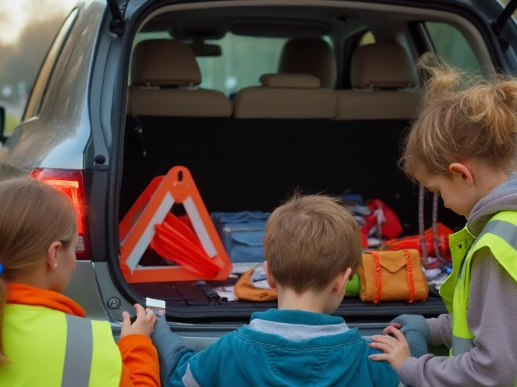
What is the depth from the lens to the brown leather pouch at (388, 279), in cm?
290.8
